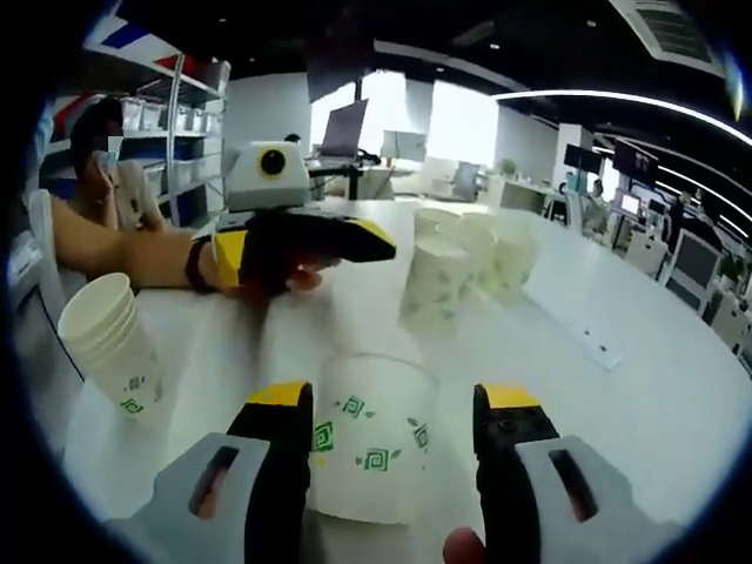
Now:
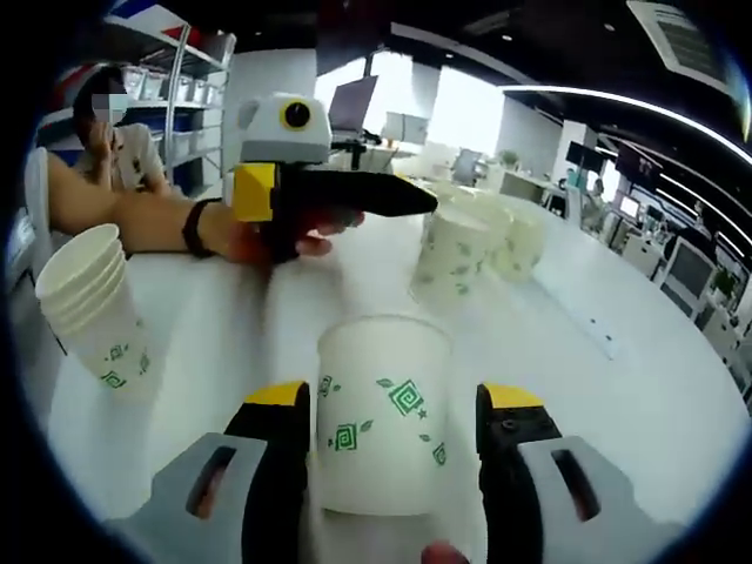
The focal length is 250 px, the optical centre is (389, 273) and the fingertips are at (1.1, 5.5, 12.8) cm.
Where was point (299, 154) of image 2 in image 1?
[279, 199]
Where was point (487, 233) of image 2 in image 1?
[468, 258]
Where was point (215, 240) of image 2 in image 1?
[214, 277]
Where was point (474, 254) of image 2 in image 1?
[454, 282]
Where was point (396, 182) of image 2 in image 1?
[360, 230]
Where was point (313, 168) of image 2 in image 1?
[293, 211]
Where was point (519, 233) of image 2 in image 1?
[505, 253]
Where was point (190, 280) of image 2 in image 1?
[195, 314]
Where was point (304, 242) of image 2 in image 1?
[294, 279]
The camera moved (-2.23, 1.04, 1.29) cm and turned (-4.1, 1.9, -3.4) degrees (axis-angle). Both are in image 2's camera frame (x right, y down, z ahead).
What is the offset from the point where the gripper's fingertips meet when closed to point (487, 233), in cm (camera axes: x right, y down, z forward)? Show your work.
Same point in image 1: (468, 258)
Lens distortion: too large to triangulate
Depth ≈ 20.6 cm
Right of the camera ≈ 8.5 cm
Down from the camera ≈ -3.5 cm
From the fingertips = (right, down, depth) - fingertips = (8.5, -3.5, 20.6) - (1.1, 5.5, 12.8) = (7.4, -9.0, 7.8) cm
Between the fingers? no
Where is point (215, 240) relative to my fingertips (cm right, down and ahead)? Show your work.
Same point in image 1: (214, 277)
Lens distortion: too large to triangulate
Depth ≈ 22.9 cm
Right of the camera ≈ -19.5 cm
Down from the camera ≈ -3.7 cm
From the fingertips = (right, down, depth) - fingertips = (-19.5, -3.7, 22.9) - (1.1, 5.5, 12.8) = (-20.6, -9.2, 10.1) cm
Between the fingers? no
